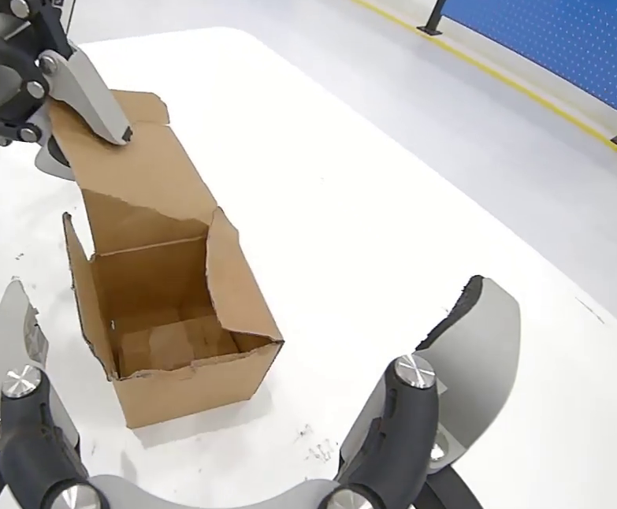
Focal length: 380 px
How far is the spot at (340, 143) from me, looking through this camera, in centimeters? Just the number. 46.1
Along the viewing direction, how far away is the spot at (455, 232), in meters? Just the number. 0.407
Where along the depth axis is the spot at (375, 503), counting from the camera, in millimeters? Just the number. 61
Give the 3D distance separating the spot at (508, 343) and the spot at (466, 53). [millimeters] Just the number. 2959
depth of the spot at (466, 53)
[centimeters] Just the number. 258.3
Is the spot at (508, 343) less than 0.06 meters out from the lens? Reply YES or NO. NO
